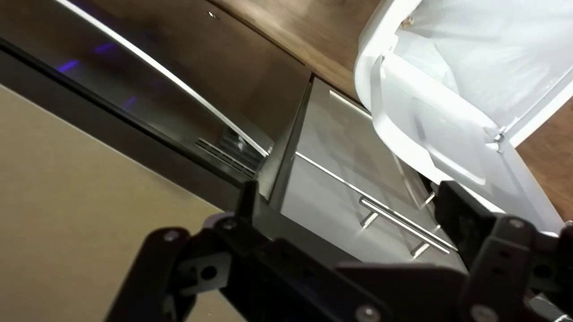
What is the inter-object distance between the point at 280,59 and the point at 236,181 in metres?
0.641

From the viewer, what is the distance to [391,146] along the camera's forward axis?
330mm

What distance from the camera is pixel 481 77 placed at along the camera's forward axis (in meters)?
0.634

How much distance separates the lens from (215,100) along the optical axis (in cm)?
34.5

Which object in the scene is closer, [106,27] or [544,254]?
[544,254]

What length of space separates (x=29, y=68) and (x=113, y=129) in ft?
0.281

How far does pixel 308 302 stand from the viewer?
0.251 ft

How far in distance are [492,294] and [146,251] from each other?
0.093 metres

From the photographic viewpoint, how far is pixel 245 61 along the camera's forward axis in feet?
2.282

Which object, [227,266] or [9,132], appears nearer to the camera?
[227,266]

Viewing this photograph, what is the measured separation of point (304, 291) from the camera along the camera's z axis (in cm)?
7.8

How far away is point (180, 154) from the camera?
301 mm

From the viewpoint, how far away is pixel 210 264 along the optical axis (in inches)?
4.47

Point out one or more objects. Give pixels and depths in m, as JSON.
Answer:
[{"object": "pale plastic liner", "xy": [487, 54], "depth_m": 0.657}]

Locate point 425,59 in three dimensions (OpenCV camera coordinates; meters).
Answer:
(0.269, -0.202, 0.643)

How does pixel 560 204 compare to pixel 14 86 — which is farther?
pixel 560 204

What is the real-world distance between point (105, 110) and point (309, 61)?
2.871 feet

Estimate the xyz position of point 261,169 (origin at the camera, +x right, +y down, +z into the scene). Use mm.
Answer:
(-29, 8, 356)
